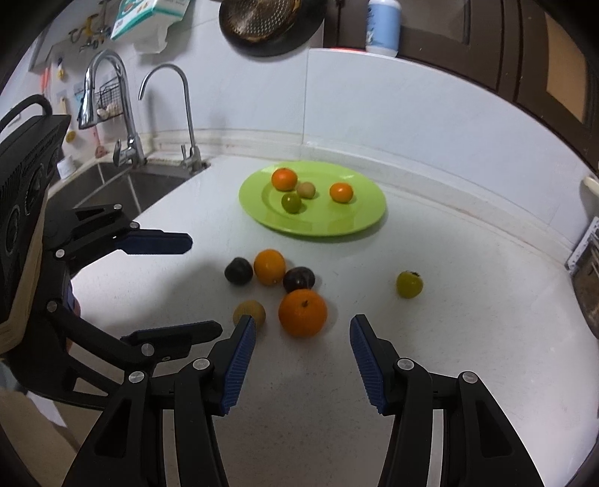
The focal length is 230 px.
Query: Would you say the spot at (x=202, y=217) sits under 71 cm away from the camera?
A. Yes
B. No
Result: A.
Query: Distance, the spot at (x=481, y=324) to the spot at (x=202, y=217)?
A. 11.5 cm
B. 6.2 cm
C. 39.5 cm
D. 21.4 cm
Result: C.
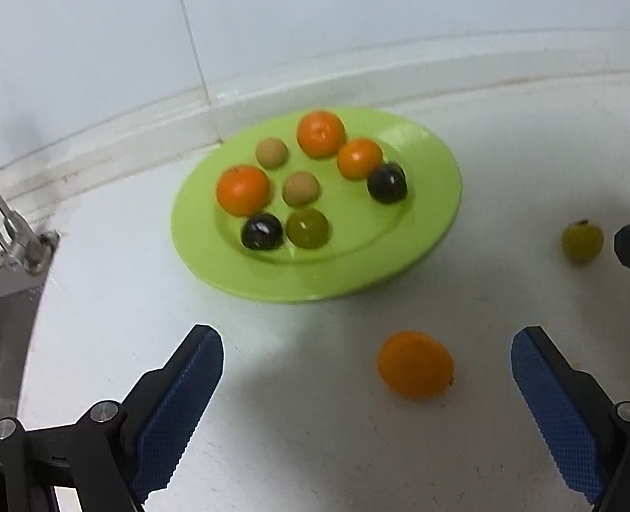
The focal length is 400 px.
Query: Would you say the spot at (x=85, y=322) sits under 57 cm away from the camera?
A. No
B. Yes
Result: B.
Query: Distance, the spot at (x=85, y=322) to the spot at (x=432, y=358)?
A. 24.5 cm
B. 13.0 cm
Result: A.
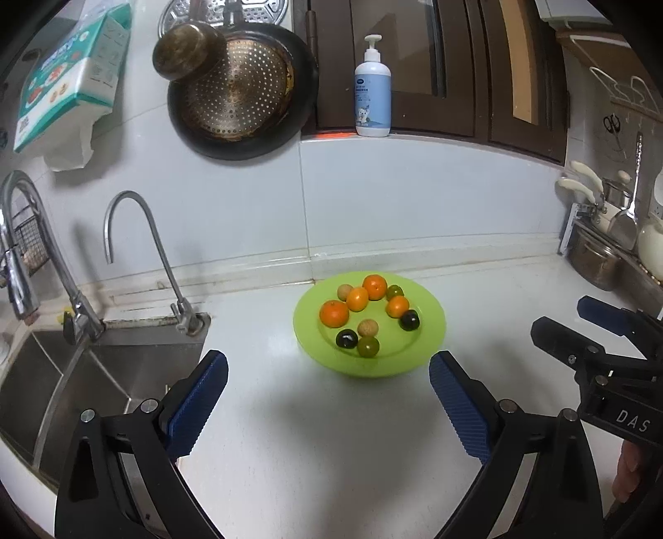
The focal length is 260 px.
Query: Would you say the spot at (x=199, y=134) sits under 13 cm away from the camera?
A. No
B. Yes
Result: A.
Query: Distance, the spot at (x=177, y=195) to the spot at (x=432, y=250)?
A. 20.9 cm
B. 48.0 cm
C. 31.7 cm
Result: B.
